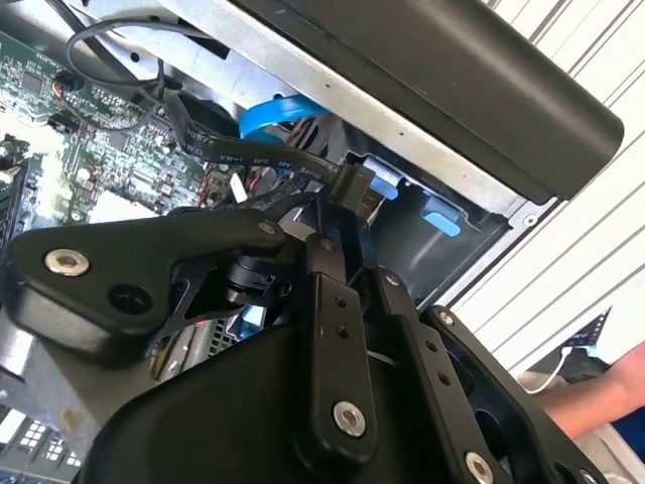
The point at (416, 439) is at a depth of 7.7 centimeters.
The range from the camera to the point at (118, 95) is 26.9 centimeters.
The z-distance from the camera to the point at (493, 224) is 15.7 centimeters.
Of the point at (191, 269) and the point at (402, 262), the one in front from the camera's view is the point at (191, 269).
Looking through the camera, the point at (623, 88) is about 28.1 centimeters away.
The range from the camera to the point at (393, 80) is 12.0 centimeters.
